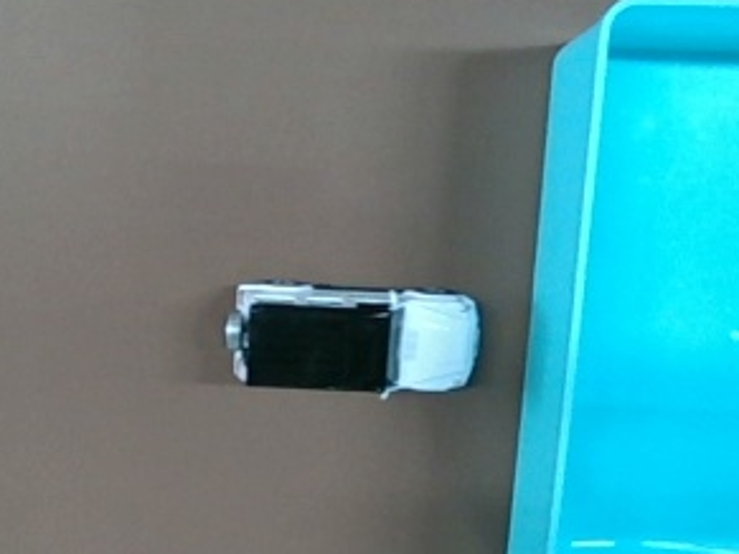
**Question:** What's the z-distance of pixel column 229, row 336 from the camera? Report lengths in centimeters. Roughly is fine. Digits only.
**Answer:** 52

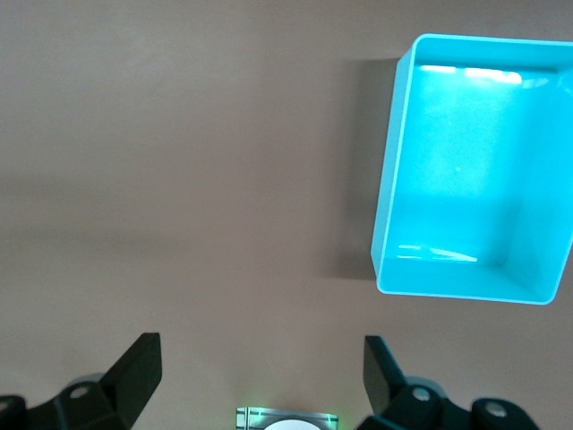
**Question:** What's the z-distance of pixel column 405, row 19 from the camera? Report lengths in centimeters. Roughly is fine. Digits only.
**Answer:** 46

